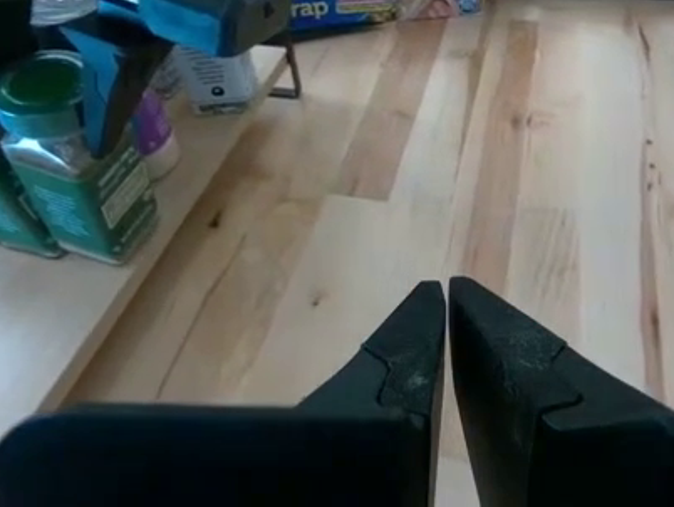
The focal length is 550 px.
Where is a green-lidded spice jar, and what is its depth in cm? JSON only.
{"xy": [89, 193], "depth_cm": 25.0}
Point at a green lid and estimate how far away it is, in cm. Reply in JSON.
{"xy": [34, 94], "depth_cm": 22.5}
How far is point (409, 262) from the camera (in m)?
0.345
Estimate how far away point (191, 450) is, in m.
0.035
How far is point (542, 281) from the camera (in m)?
0.331
